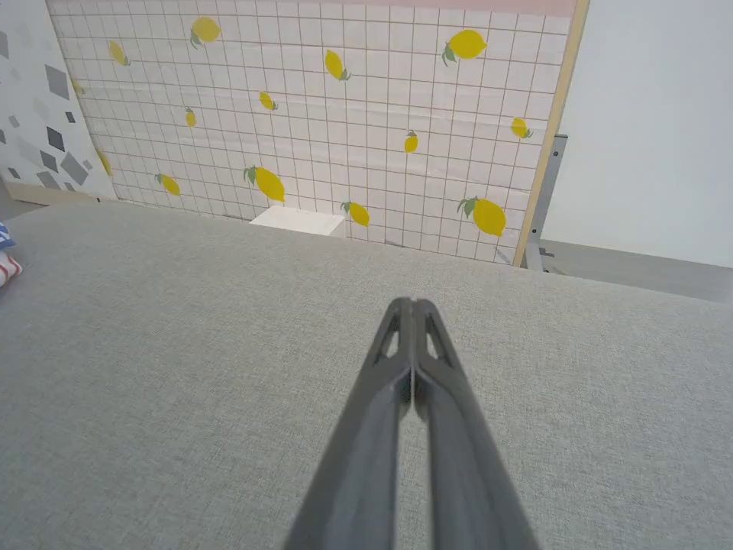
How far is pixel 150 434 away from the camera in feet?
0.81

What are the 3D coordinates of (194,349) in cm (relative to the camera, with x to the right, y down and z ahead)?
(-13.3, 5.8, 30.5)

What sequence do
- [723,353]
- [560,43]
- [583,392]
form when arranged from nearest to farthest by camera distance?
[583,392] < [723,353] < [560,43]

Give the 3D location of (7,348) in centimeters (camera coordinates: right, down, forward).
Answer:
(-28.4, 5.8, 31.2)

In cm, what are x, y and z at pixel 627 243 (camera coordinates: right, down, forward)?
(71.9, -8.7, 97.7)

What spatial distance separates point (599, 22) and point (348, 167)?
0.64 meters

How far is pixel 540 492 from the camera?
0.680ft

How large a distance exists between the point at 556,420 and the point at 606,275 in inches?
38.25

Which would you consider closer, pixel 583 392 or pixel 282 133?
pixel 583 392

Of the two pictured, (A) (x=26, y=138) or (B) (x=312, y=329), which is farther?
(A) (x=26, y=138)

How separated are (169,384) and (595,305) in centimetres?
37.9

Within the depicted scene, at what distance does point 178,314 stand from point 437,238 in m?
0.72

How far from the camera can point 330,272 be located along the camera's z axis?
0.40m

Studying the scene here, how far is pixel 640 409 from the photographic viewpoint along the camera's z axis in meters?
0.25

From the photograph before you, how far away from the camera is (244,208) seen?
1.12m

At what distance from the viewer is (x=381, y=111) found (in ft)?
2.76

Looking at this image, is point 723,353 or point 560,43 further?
point 560,43

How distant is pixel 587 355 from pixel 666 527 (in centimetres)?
13.1

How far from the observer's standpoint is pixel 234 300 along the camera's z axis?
0.35 meters

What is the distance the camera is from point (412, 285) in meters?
0.38

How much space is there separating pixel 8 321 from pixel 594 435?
47.4 centimetres

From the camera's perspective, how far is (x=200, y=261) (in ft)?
1.37

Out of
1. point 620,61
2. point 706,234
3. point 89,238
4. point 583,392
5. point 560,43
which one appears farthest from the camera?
point 706,234
